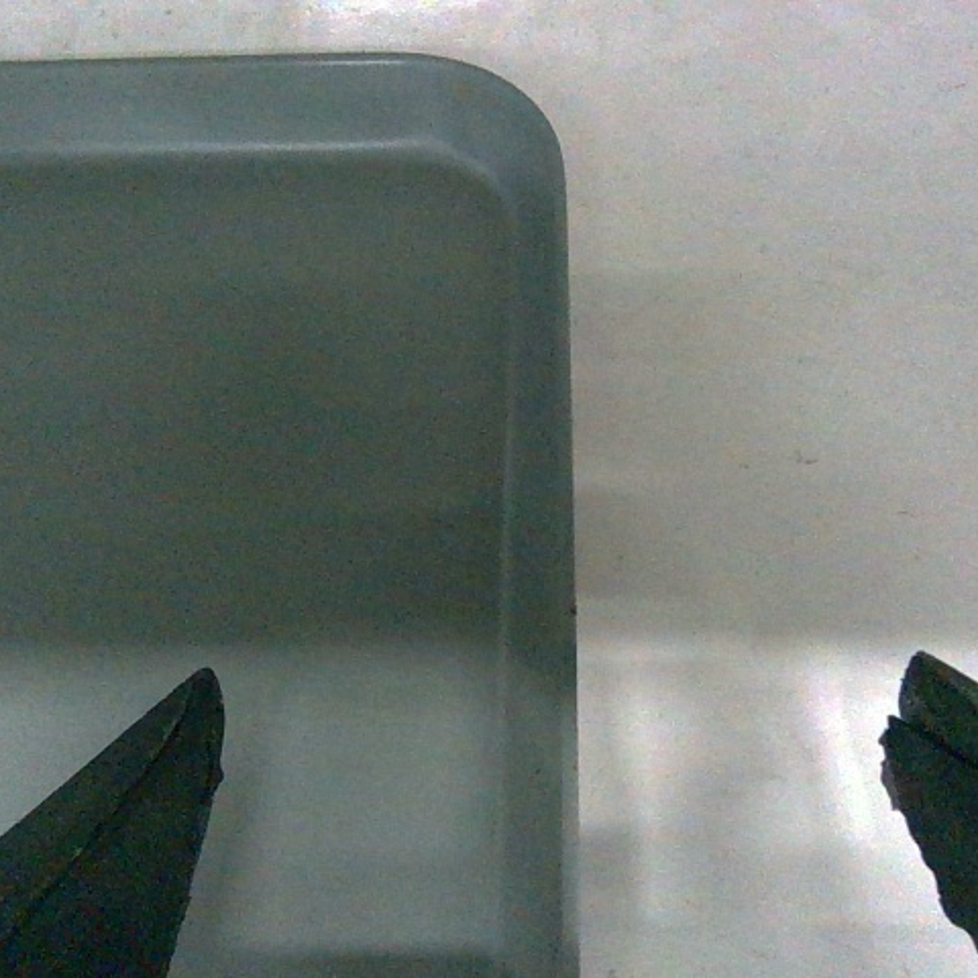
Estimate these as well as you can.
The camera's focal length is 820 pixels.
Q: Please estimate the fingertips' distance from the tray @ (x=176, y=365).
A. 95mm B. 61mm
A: A
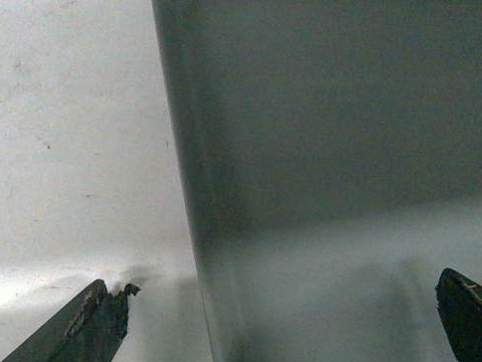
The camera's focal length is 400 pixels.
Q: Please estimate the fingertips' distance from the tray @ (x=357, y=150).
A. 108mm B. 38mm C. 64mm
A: C
